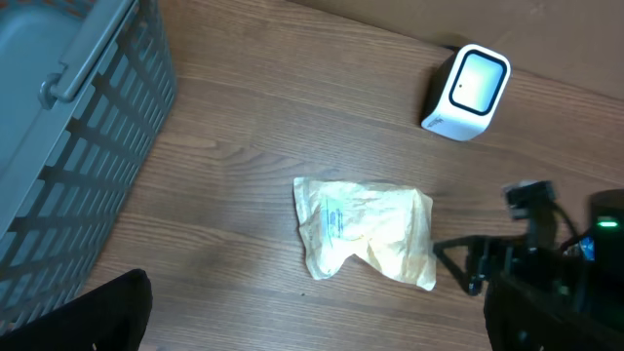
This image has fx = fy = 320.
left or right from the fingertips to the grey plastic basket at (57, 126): left
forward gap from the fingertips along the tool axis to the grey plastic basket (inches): 4
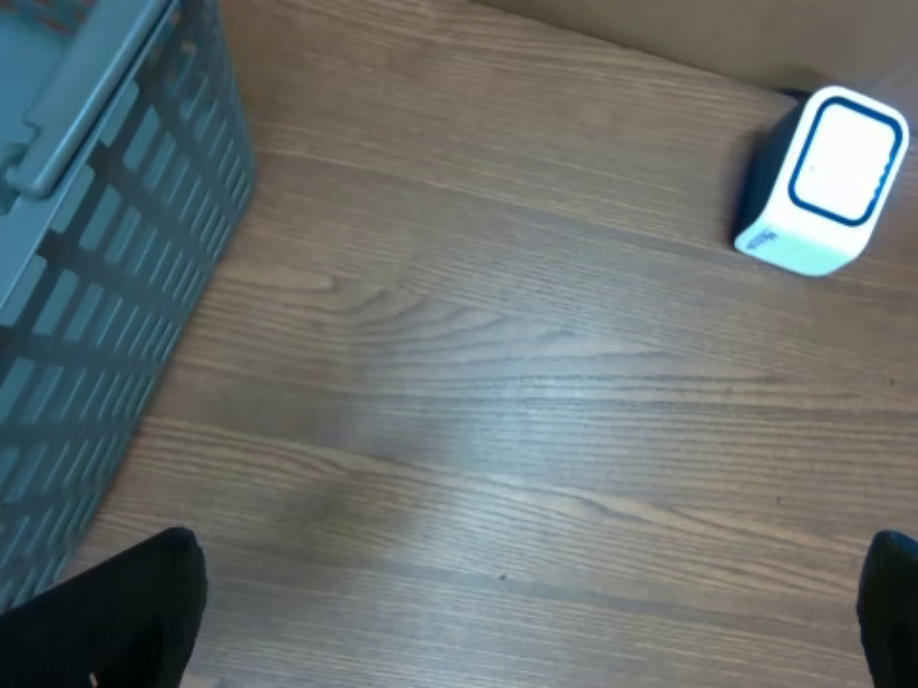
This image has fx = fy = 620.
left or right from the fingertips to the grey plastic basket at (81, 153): left
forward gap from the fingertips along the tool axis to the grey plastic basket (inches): 5
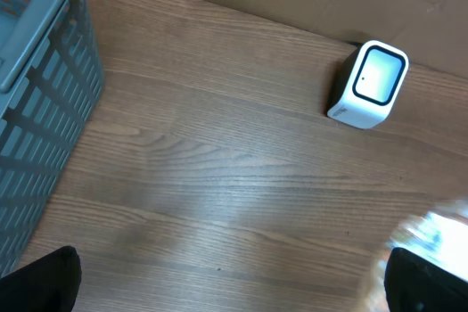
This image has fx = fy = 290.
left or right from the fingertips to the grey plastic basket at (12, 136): left
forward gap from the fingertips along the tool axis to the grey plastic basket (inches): 6
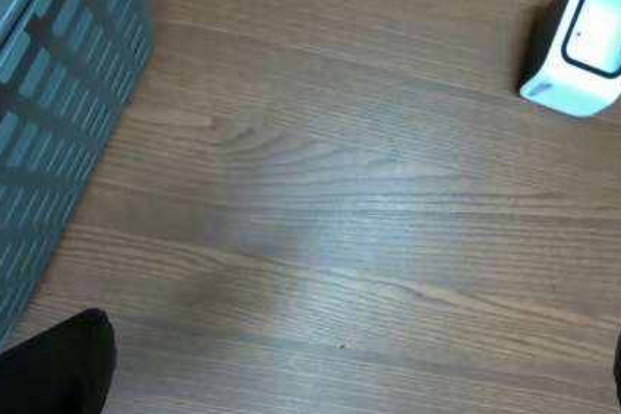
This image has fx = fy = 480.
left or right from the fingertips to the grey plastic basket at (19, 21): left
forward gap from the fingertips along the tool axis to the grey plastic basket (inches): 5
